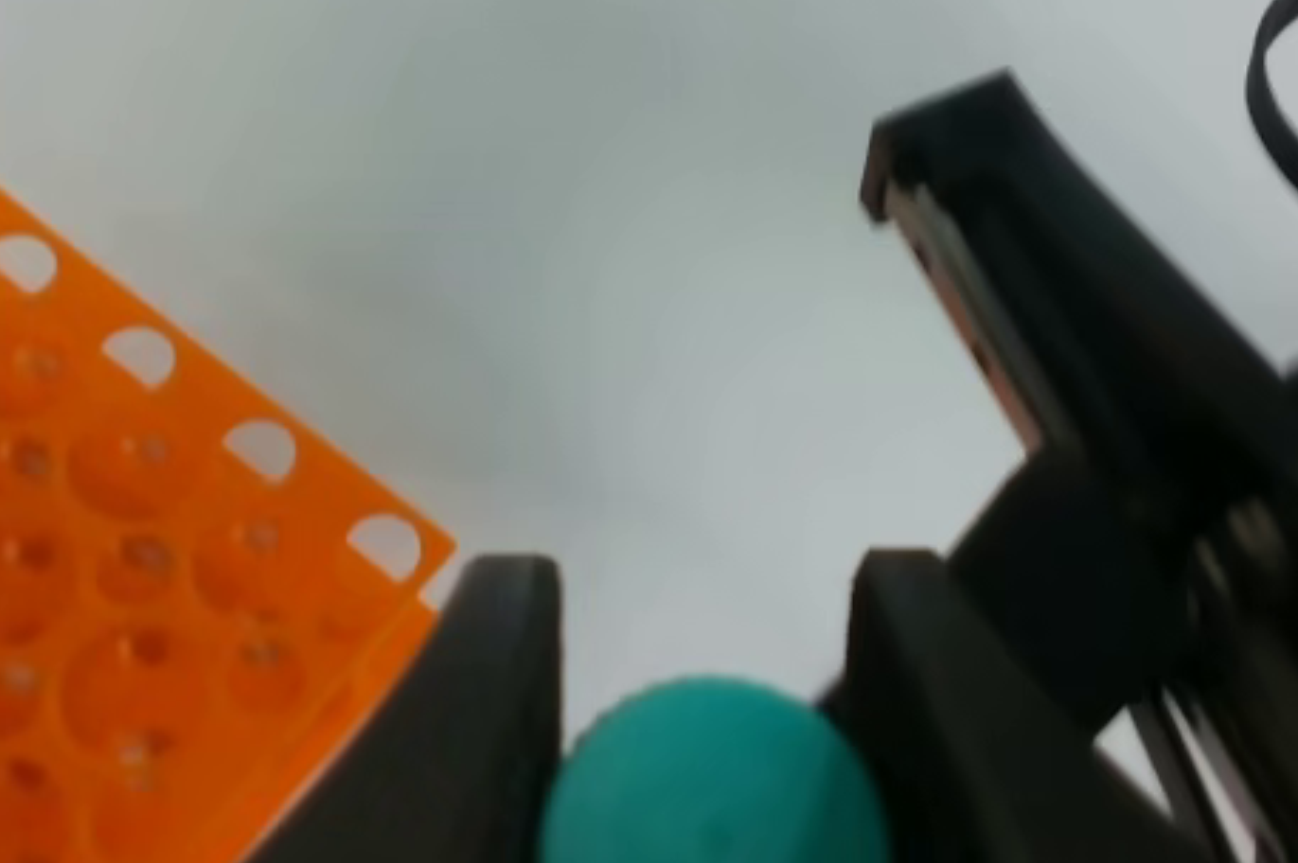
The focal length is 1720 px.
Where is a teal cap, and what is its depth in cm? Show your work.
Position in the image: (711, 830)
Edge pixels: (546, 803), (881, 803)
Size in pixels = 881 - 546 = 335 px
Physical size ~ 2.0 cm
Depth = focal length * physical size / size in pixels = 1720 * 2.0 / 335 = 10.3 cm
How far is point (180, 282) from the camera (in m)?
0.43
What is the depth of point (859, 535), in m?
0.43
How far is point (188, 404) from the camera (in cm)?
38.3
